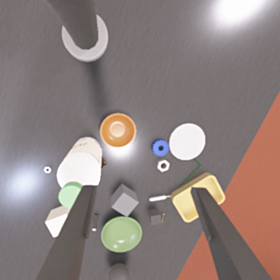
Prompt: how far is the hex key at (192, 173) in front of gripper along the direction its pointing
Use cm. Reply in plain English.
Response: Around 26.2 centimeters to go.

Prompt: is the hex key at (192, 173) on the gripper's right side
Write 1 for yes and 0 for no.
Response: 1

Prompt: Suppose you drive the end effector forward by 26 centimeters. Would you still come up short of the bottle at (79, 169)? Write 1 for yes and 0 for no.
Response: 0

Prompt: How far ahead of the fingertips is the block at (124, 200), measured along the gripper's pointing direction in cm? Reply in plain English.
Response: Approximately 18.5 centimeters.

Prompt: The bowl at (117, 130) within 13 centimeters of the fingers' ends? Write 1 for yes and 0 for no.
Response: 0

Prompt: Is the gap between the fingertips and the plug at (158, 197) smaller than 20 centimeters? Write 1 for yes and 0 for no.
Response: 0

